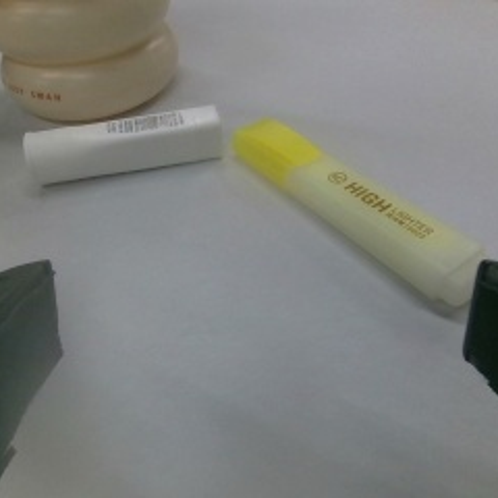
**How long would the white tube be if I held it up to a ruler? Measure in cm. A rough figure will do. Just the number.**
9

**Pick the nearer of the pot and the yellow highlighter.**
yellow highlighter

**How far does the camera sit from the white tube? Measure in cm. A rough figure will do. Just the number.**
20

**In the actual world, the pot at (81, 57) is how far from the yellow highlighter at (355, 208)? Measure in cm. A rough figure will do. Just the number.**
15

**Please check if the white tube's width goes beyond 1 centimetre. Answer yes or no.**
Yes.

